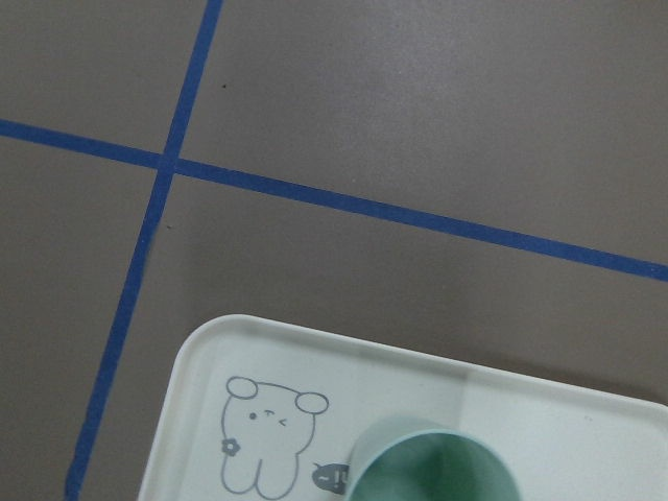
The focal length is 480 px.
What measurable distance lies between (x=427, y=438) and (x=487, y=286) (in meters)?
0.096

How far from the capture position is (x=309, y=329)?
278mm

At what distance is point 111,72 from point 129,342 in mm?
168

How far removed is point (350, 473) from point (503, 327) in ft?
0.406

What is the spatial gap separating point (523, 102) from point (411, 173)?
0.088 meters

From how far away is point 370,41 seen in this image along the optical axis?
0.311 m

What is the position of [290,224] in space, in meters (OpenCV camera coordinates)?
(-0.027, -0.015, 0.294)

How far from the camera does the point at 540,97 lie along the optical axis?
0.311 metres

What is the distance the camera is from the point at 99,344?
0.916 feet

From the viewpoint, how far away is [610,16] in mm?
321

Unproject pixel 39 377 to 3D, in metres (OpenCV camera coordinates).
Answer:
(-0.169, 0.074, 0.276)

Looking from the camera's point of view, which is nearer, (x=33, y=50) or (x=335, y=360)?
(x=335, y=360)

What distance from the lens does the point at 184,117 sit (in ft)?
0.982

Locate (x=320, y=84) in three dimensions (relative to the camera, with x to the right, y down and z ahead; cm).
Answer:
(-0.8, -10.5, 30.6)

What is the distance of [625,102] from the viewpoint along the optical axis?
0.313 meters

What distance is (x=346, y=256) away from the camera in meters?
0.292

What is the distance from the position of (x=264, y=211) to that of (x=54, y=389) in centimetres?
15.8

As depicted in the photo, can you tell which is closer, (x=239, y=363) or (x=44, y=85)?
(x=239, y=363)

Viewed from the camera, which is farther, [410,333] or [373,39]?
[373,39]

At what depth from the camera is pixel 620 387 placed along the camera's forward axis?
0.288 metres
